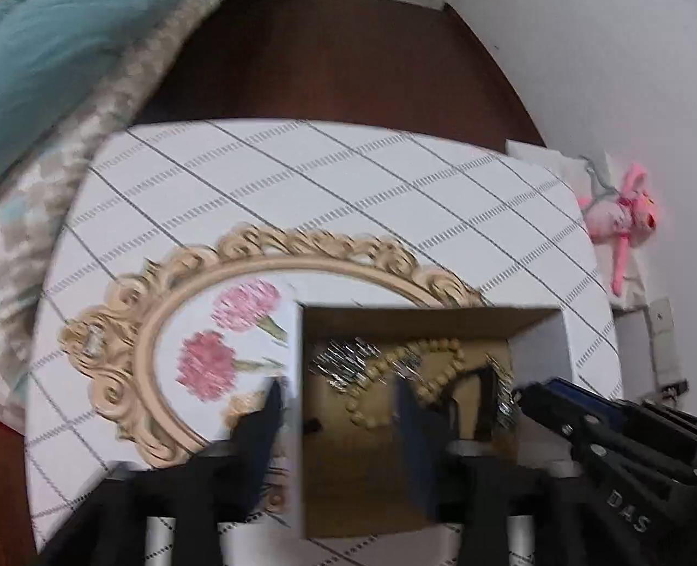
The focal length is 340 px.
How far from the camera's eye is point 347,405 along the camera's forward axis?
211 mm

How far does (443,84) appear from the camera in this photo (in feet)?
3.70

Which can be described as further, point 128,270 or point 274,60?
point 274,60

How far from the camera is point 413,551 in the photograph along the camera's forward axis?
179 millimetres

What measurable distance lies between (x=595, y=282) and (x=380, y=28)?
5.178 ft

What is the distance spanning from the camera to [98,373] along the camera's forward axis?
0.19 metres

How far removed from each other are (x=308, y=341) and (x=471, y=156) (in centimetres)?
26.4

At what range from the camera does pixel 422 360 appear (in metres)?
0.23

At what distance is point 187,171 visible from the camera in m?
0.27

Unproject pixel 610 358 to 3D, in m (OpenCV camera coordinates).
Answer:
(0.274, 0.075, 0.265)

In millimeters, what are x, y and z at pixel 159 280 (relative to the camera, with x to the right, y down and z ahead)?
(-143, -3, 226)

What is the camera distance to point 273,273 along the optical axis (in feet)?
0.80

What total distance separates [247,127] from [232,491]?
12.47 inches

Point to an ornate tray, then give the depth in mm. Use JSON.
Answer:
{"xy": [127, 385], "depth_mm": 193}

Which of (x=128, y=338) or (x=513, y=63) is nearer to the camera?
(x=128, y=338)

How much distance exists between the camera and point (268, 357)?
0.22 meters

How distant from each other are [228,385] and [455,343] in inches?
6.44

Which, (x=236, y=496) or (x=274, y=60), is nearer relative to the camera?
(x=236, y=496)
